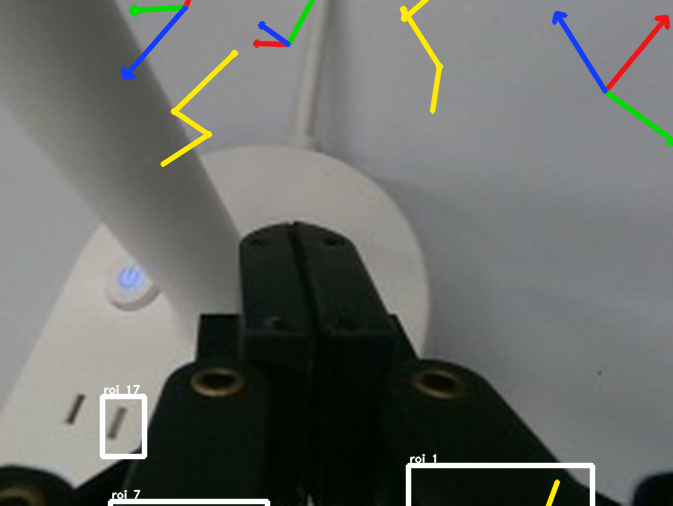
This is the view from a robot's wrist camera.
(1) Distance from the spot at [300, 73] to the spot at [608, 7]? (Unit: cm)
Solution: Looks like 10.3 cm.
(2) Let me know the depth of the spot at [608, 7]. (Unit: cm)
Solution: Estimated at 22.7 cm.
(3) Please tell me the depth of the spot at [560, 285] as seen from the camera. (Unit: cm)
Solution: It's 18.6 cm away.
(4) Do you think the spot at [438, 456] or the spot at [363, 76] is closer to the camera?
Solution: The closer one is the spot at [438, 456].
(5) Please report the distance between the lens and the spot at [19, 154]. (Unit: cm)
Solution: Roughly 23.9 cm from the viewpoint.
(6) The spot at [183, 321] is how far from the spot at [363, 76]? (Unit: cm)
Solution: About 12.2 cm.
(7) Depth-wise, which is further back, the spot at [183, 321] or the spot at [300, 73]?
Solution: I'd go with the spot at [300, 73].
